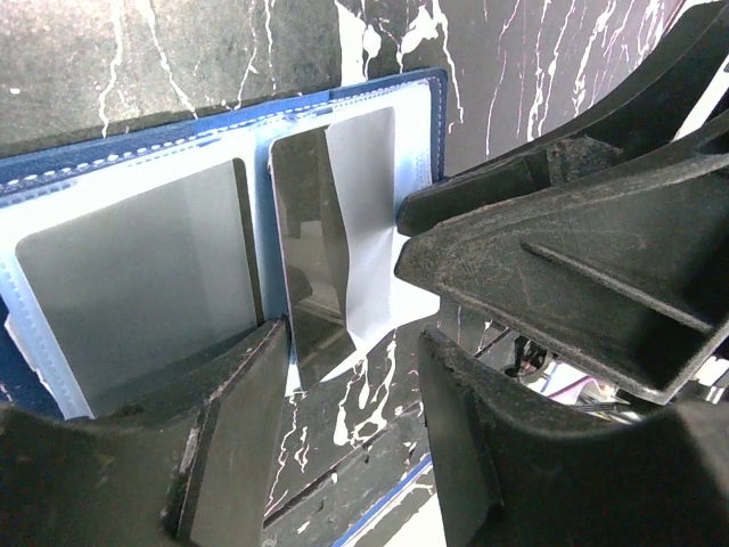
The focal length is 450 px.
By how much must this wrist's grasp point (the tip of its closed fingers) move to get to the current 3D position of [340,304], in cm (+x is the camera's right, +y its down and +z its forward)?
(-0.4, -0.9, 0.7)

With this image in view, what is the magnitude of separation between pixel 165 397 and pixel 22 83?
64mm

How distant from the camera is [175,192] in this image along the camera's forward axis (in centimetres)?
10.1

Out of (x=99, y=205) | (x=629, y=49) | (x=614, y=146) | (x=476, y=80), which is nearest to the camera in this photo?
(x=99, y=205)

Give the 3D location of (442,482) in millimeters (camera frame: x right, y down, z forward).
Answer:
(19, 46, 100)

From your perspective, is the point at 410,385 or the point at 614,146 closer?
the point at 614,146

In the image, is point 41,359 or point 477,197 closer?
point 41,359

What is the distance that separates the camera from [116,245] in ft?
0.31

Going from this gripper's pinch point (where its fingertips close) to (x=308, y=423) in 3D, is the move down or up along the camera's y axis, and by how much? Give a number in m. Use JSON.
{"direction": "down", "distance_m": 0.043}

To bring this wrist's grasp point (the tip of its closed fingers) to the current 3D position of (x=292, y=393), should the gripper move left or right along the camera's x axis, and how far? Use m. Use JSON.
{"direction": "left", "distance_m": 0.023}

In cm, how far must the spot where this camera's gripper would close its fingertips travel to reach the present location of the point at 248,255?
4.5

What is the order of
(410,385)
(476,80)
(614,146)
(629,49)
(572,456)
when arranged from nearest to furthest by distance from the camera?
(572,456) → (614,146) → (476,80) → (410,385) → (629,49)

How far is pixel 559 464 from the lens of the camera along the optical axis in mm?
46

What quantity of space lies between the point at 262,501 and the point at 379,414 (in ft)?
0.43

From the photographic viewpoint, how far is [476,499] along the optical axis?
7.2cm

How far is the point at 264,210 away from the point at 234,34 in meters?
0.04

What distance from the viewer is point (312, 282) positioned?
0.14 m

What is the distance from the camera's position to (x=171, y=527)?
0.208ft

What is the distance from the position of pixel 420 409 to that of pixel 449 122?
0.556ft

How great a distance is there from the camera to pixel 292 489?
20.1 cm

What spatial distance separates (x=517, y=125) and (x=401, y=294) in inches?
4.32

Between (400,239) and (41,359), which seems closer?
(41,359)

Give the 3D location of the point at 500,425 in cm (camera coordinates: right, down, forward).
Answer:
(2.2, 2.3, 6.8)

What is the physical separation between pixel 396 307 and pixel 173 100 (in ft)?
0.38

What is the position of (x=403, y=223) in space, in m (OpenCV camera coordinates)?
(0.018, -0.019, 0.165)

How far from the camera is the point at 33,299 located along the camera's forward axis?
0.09m

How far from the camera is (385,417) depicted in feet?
0.79
